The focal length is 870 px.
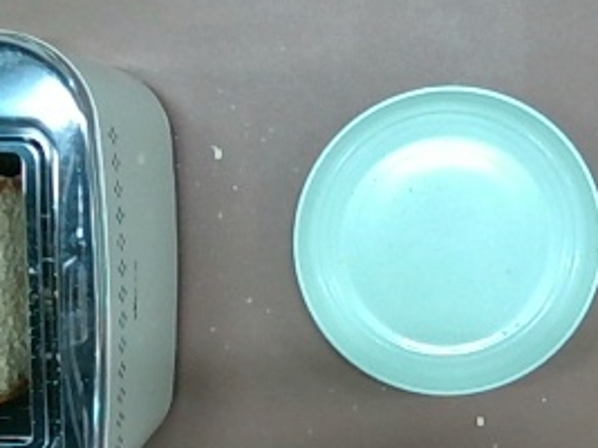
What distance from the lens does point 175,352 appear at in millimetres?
593

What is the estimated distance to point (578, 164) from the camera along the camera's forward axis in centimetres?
54.2

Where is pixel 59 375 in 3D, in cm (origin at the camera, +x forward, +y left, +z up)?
(41.5, 11.4, -7.2)

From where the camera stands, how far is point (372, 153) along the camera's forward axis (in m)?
0.57

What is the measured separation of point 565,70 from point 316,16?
0.541ft

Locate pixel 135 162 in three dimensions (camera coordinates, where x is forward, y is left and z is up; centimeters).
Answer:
(47.8, 8.7, 3.2)

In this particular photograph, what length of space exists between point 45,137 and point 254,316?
0.23m

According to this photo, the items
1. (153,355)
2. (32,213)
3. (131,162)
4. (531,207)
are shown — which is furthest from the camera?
(531,207)

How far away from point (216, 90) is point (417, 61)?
0.13 metres

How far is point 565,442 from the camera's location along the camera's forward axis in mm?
578

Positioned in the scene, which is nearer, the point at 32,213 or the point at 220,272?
the point at 32,213

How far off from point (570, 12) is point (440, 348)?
234 mm

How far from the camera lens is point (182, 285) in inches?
23.25

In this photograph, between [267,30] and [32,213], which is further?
[267,30]

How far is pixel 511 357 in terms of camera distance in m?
0.56

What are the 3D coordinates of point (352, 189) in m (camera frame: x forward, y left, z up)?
(0.569, -0.036, 0.022)

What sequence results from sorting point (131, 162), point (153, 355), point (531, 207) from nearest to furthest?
point (131, 162), point (153, 355), point (531, 207)

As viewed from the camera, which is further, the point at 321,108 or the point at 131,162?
the point at 321,108

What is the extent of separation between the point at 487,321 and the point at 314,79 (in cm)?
19.5

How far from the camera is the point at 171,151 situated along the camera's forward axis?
1.860 feet

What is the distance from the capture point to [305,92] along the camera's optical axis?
1.891 feet

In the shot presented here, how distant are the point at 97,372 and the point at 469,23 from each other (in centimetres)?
32.4

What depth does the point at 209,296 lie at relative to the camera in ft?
1.94
